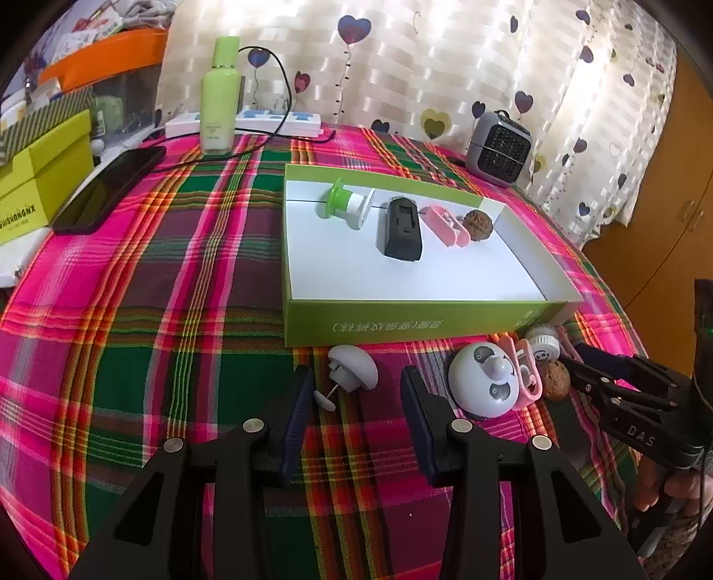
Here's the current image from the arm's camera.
Tell me the distance between the camera and the small white mushroom-shaped plastic hook at (x=354, y=368).
Answer: Around 11.7 cm.
How far back from the lens is the spot at (x=501, y=89)?
Answer: Around 43.0 cm.
Which is at less depth: the spot at (x=295, y=135) or the white floor at (x=386, y=281)?
Answer: The white floor at (x=386, y=281).
